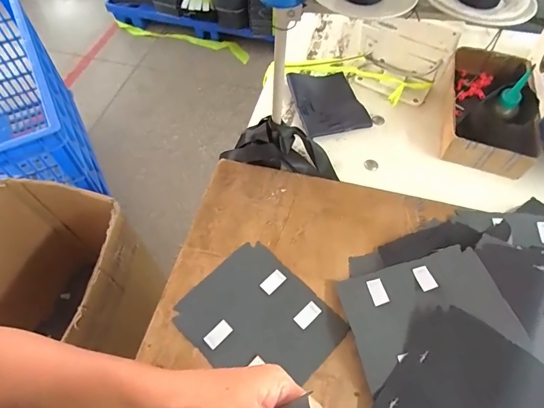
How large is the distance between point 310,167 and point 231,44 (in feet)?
6.117

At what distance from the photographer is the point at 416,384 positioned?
45.0 cm

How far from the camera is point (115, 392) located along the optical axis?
24.5 centimetres

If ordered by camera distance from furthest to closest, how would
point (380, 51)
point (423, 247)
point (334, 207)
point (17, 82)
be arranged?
point (17, 82)
point (380, 51)
point (334, 207)
point (423, 247)

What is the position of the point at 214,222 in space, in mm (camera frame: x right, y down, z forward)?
(-94, 30, 612)

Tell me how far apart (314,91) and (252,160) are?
21.5 centimetres

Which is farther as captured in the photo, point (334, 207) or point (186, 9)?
point (186, 9)

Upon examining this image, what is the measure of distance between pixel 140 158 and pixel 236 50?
88.4cm

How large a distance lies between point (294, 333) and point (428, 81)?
1.827ft

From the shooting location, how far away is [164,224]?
1.708 m

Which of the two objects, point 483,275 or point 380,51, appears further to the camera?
point 380,51

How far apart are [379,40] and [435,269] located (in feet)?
1.503

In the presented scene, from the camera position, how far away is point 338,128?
71.3cm

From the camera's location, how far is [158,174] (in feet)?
5.876

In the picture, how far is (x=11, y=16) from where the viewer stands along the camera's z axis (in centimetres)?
182.5

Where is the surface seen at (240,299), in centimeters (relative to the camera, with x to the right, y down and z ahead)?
(-4.5, 13.6, 53.1)

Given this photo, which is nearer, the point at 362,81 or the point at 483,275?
the point at 483,275

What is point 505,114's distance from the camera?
0.613 metres

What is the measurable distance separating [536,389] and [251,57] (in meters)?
2.084

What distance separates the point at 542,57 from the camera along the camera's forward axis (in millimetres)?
695

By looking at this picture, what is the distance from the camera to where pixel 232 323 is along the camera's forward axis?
1.692 ft

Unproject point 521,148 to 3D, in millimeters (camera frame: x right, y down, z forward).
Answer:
(404, -90, 601)

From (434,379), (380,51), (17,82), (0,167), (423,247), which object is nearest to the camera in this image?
(434,379)
